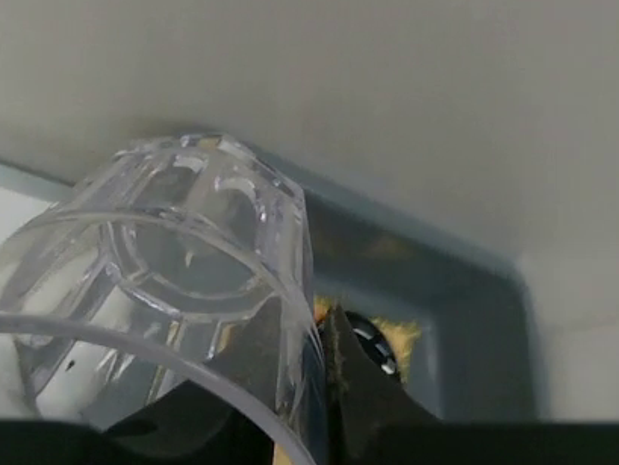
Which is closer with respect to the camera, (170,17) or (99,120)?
(170,17)

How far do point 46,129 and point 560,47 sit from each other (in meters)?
0.37

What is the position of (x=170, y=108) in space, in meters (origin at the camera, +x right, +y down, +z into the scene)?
(-0.099, -0.089, 0.429)

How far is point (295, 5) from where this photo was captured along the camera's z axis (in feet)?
1.08

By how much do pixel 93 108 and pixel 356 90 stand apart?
0.19m

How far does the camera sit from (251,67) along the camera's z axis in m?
0.38

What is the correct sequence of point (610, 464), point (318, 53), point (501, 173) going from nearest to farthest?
point (610, 464) → point (318, 53) → point (501, 173)

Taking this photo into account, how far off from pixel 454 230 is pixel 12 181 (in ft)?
1.35

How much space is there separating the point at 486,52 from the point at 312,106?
0.12 m

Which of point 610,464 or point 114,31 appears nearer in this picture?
point 610,464

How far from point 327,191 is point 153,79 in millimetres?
181

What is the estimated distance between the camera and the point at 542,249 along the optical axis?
646 millimetres

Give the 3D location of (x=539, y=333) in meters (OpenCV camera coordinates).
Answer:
(0.272, 0.120, 0.692)

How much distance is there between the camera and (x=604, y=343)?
92.8cm

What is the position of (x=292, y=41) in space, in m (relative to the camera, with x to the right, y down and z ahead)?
(-0.010, -0.113, 0.356)

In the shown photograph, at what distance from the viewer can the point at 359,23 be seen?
337mm

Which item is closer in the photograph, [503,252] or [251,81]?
[251,81]

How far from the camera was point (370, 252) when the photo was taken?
0.61m

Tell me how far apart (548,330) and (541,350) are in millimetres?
317

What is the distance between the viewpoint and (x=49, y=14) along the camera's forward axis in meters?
0.34

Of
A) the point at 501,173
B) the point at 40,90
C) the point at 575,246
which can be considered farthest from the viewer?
the point at 575,246

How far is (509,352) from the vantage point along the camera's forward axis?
686 millimetres

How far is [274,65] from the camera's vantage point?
1.243 ft
